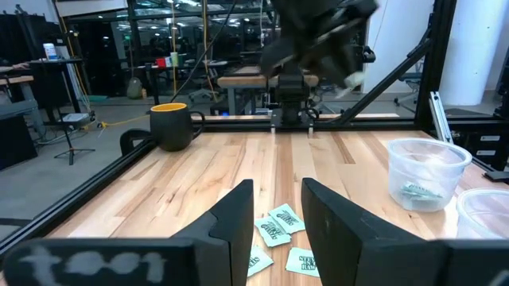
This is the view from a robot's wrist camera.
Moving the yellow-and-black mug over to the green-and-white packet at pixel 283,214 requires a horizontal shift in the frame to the right.
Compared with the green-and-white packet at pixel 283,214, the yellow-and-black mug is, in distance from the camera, farther.
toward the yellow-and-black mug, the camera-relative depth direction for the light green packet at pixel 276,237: farther
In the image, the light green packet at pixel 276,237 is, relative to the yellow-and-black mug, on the right.
